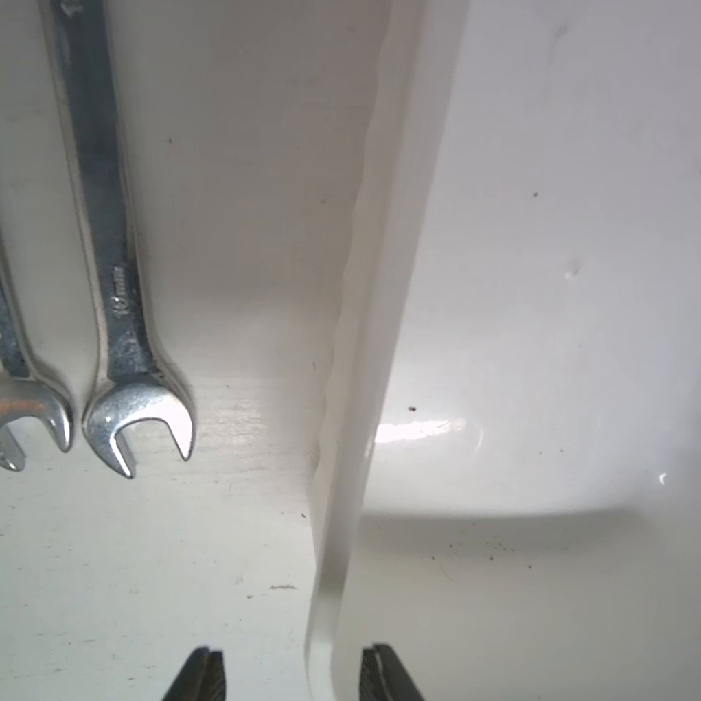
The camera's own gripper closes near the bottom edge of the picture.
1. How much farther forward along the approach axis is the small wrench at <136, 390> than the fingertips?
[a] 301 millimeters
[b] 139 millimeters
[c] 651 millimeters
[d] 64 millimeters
d
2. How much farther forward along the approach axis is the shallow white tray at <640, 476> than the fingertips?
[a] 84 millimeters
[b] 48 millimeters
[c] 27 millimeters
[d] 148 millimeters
a
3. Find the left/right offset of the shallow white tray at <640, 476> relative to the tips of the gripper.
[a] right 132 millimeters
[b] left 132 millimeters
a
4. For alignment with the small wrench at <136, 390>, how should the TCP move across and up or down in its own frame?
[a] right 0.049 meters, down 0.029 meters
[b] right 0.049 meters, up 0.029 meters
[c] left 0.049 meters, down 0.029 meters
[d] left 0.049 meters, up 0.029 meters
d
